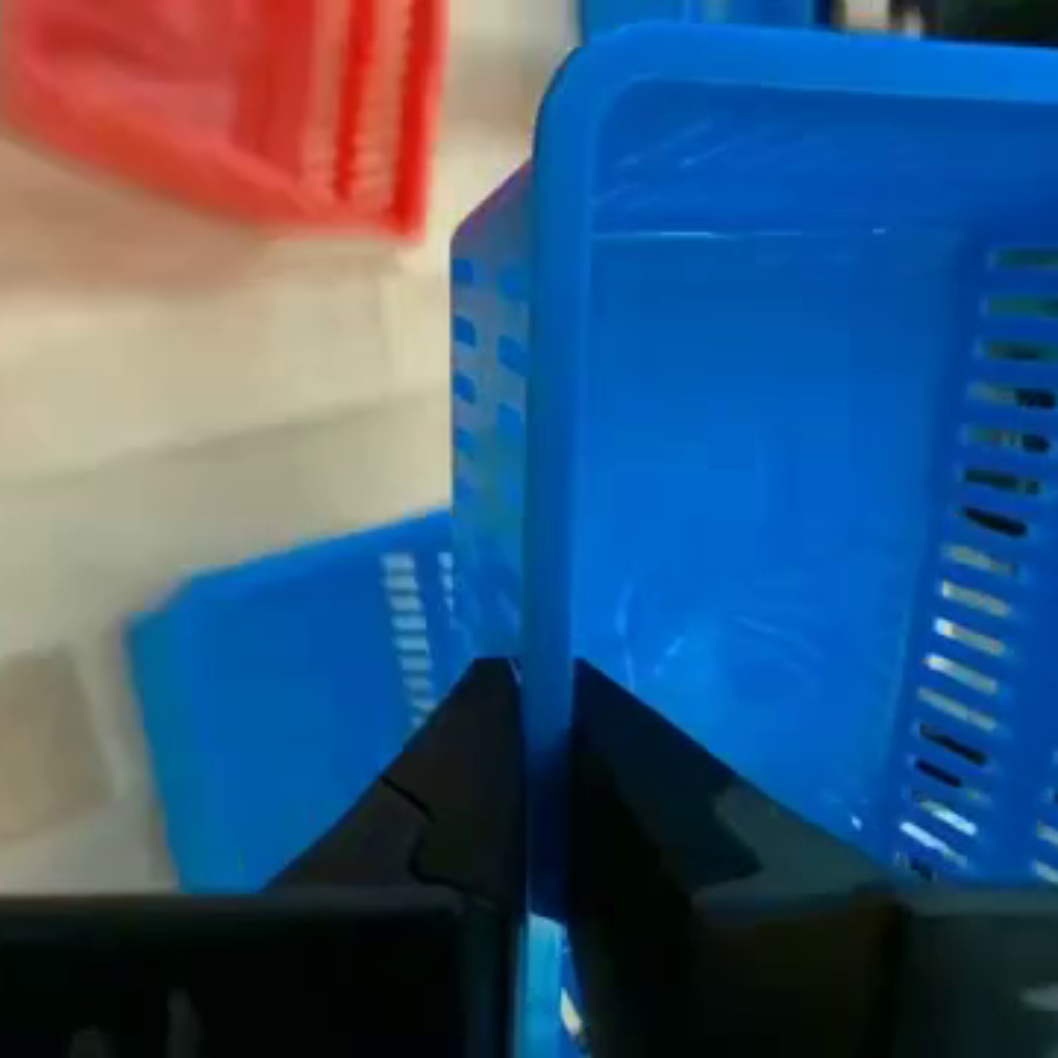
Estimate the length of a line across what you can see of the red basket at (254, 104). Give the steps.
Real size: about 12.1 cm
Edges: (10, 117), (436, 117)
Size in the image = 436 - 10 = 426 px
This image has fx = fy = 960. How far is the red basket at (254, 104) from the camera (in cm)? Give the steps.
Depth = focal length * real size / size in the image = 960 * 12.1 / 426 = 27.3 cm
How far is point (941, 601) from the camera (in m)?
0.20
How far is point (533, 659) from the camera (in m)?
0.08
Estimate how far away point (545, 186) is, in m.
0.07
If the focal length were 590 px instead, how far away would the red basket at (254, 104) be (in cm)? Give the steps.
Depth = focal length * real size / size in the image = 590 * 12.1 / 426 = 16.8 cm
